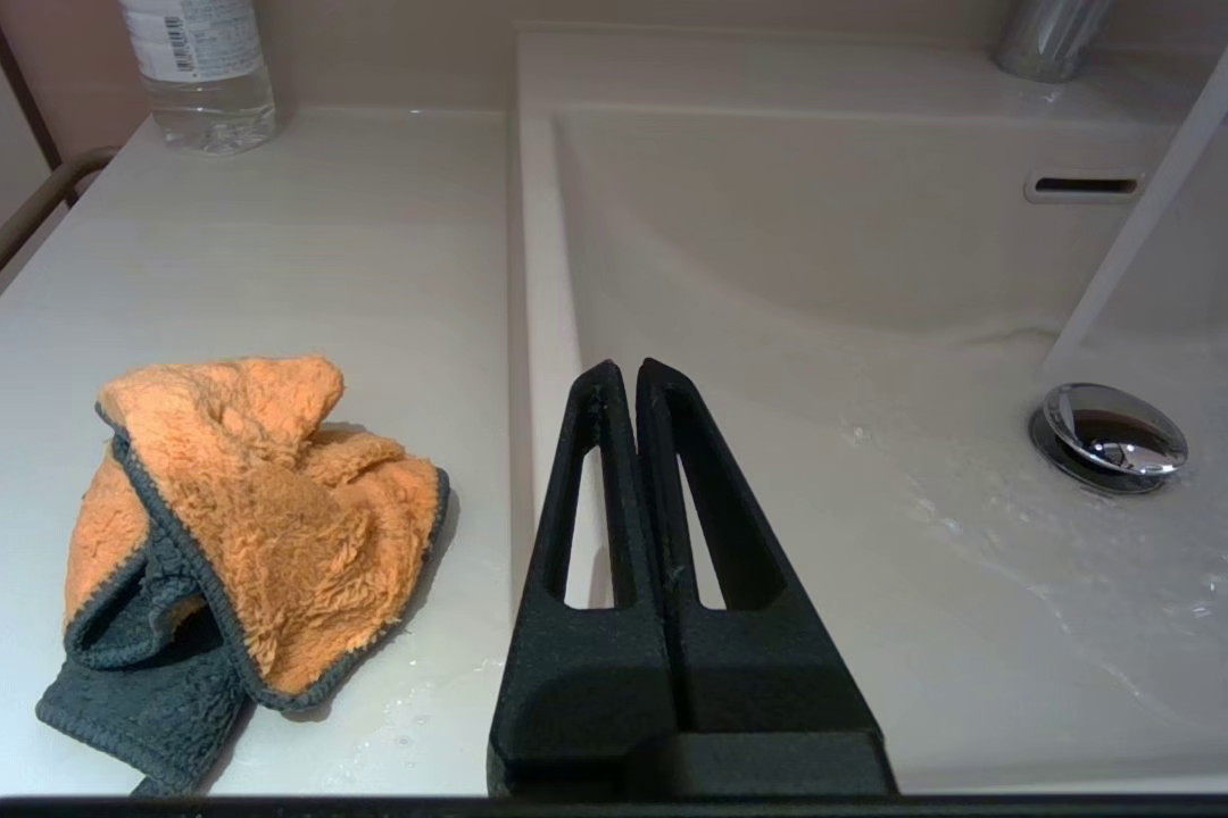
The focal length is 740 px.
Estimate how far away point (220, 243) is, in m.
0.36
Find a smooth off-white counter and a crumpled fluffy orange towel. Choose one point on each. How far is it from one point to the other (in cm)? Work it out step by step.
Smooth off-white counter: pixel (313, 261), depth ~ 35.7 cm
Crumpled fluffy orange towel: pixel (267, 512), depth ~ 17.7 cm
Offset across the image ~ 11.1 cm
Depth offset = 35.7 - 17.7 = 18.0 cm
Straight-line distance = sqrt(offset across the image**2 + depth offset**2) = sqrt(11.1**2 + 18.0**2) = 21.1 cm
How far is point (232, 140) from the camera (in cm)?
43.1
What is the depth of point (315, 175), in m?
0.42
